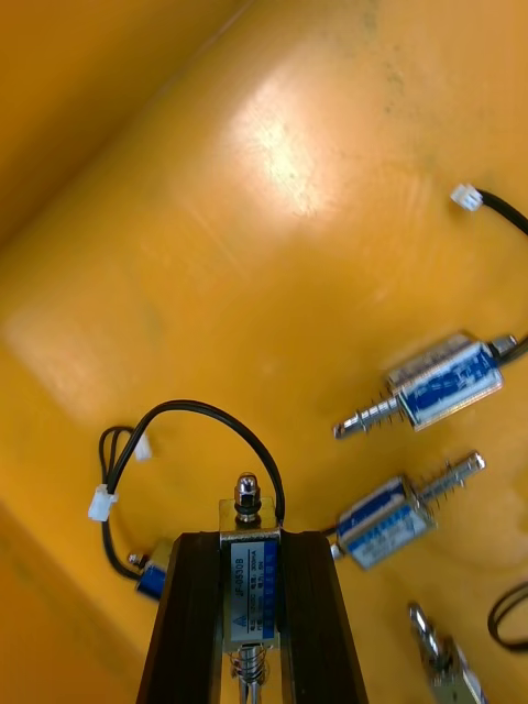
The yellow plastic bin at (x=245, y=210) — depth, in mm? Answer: It's roughly 137 millimeters from the lens.
